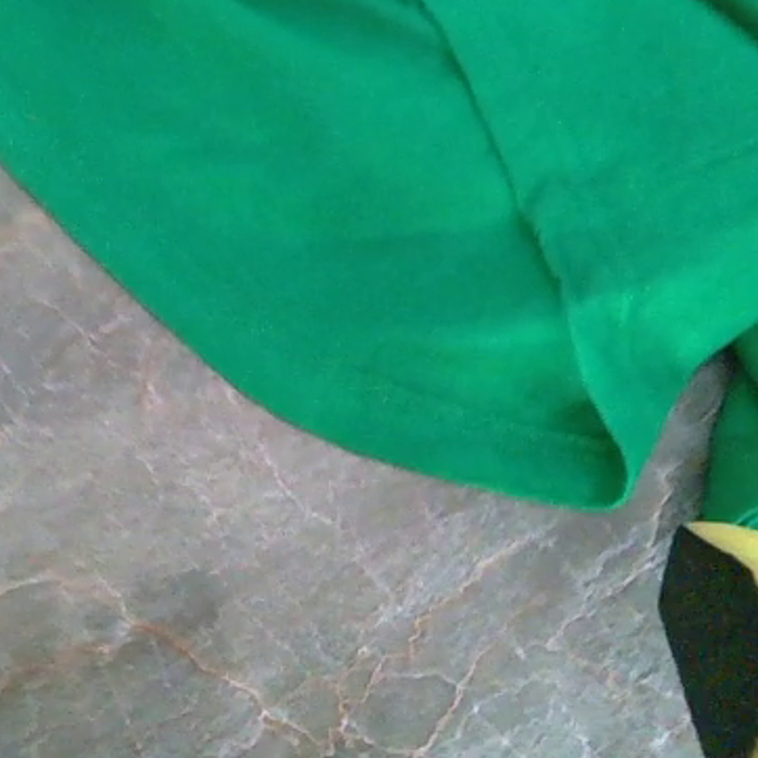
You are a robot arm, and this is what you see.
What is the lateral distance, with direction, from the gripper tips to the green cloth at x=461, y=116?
Right by 48mm.
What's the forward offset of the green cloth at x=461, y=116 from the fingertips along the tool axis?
141mm.
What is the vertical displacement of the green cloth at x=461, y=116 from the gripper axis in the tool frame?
Up by 13mm.
